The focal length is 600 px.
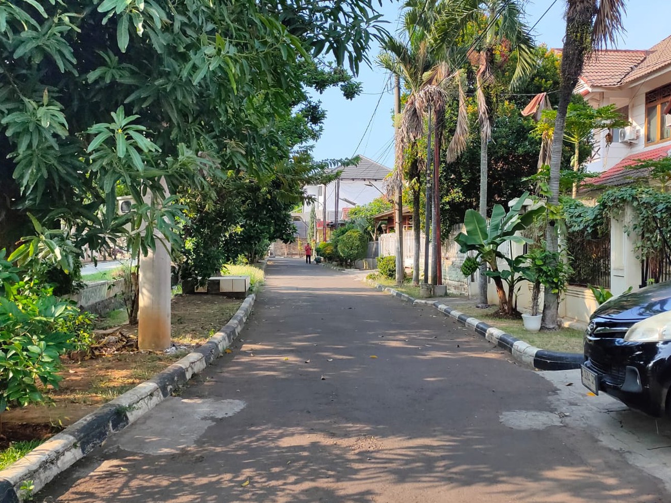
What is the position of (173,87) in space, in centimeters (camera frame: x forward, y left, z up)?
(477, 130, 131)

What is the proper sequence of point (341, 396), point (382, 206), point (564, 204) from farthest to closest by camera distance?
1. point (382, 206)
2. point (564, 204)
3. point (341, 396)

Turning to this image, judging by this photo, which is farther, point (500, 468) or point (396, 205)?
point (396, 205)

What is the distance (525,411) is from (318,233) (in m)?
68.1

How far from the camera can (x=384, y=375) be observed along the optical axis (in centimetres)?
800

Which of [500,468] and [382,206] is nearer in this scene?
[500,468]

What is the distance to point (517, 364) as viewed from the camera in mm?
8975

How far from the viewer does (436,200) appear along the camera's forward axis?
17.5m

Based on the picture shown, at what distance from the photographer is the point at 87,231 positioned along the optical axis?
514cm

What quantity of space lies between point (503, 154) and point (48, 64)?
17017 millimetres

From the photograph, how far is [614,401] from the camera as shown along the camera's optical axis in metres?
6.66

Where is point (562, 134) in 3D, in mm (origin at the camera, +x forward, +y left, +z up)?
(10698, -3945, 2043)

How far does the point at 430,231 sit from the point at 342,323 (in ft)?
29.0

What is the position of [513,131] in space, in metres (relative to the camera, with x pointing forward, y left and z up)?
(20.05, -5.82, 3.94)

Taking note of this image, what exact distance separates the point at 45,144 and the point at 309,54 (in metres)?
2.81

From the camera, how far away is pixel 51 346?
4.31 meters

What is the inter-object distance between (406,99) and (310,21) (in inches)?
565

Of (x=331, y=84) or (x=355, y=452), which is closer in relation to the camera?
(x=355, y=452)

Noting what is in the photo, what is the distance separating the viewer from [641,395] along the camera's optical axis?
198 inches

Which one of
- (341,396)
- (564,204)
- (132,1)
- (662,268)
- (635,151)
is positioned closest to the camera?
(132,1)

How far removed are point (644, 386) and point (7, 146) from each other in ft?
18.8

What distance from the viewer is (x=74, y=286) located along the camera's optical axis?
10965 mm

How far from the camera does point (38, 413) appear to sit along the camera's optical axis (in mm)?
5589
